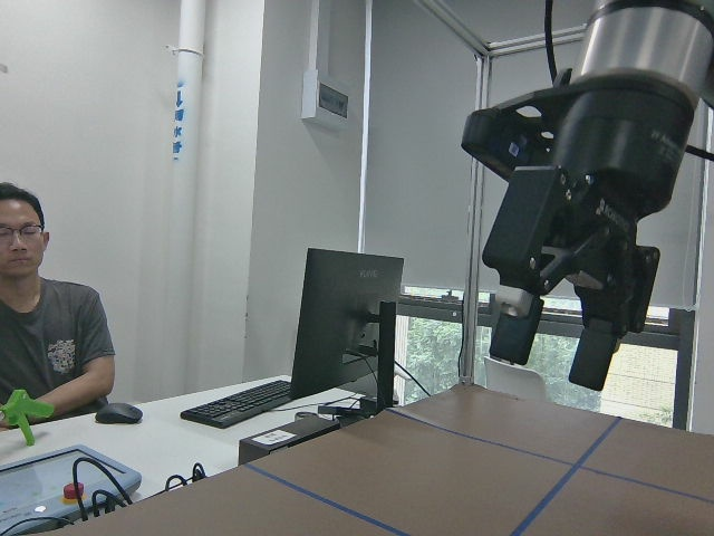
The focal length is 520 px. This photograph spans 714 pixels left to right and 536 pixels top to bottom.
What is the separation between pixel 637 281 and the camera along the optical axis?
1.205ft

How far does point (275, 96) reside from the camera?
2.536 metres

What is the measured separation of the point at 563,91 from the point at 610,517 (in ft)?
2.062

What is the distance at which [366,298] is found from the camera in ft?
4.293

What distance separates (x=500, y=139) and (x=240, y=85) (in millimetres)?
2376

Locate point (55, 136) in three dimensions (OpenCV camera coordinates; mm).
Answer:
(-1372, -606, 2347)

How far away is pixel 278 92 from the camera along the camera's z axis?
8.384ft

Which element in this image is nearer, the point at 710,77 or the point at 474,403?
the point at 710,77

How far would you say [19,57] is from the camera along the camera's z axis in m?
2.215

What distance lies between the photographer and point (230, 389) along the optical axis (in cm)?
161.7

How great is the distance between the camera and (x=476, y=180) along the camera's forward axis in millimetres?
1409

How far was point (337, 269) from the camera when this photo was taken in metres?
1.158

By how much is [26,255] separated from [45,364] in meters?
0.322

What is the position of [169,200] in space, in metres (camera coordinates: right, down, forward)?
(-0.962, -0.356, 2.648)

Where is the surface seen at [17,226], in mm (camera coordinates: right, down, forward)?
(-946, -123, 1437)

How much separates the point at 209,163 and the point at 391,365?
1.752 meters

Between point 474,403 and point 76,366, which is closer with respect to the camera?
point 474,403

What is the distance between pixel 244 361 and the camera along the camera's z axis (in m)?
2.474

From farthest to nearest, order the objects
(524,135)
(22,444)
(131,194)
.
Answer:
(131,194) → (22,444) → (524,135)

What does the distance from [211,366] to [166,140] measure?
123.4 cm

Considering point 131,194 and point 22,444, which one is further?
point 131,194

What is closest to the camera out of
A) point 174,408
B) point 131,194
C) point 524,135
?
point 524,135

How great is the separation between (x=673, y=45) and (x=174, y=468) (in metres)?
1.024
